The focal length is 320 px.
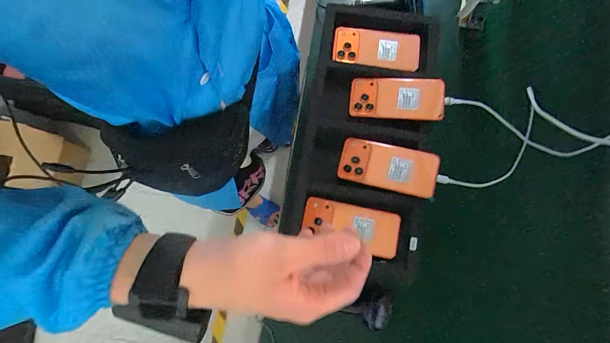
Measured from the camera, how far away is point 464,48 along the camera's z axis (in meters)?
0.77

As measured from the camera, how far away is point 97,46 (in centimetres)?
28.1

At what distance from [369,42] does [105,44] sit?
0.47 metres

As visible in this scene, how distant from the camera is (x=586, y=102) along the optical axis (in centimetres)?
51.3

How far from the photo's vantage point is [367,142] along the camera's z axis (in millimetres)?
565

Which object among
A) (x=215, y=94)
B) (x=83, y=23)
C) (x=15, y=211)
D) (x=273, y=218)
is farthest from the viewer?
(x=273, y=218)

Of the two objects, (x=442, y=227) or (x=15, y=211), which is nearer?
(x=15, y=211)

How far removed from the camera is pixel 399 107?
57.5 centimetres

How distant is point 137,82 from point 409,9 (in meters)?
0.56

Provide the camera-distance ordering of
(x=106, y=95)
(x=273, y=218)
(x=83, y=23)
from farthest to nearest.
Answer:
1. (x=273, y=218)
2. (x=106, y=95)
3. (x=83, y=23)

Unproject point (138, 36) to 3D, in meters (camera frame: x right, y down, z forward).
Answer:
(-0.157, -0.127, 0.298)

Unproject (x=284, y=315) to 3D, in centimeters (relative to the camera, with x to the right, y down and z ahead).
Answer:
(-1.5, 10.2, 22.5)

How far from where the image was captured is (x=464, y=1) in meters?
0.74

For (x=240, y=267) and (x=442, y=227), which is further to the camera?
(x=442, y=227)

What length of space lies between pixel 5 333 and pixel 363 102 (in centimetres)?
169.1

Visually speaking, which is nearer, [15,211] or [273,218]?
[15,211]

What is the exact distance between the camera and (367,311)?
1.860ft

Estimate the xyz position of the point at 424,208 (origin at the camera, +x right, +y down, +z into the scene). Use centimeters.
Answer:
(20.2, 6.2, 53.4)

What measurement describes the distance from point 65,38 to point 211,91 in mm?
180

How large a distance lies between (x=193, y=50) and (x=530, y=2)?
0.67 meters

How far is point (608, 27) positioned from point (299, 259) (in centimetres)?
57.0

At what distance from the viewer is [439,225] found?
1.715ft

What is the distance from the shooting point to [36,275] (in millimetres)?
177
